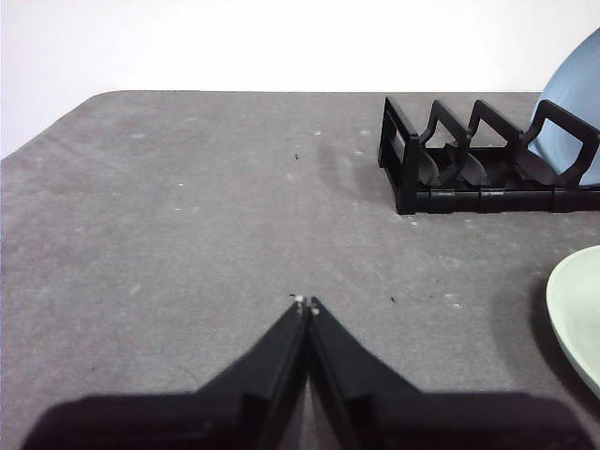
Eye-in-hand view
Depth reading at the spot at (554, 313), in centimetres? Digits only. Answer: 26.3
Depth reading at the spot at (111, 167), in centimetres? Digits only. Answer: 48.3
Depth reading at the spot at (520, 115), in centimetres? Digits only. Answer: 64.5
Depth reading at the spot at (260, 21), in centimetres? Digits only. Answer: 69.5
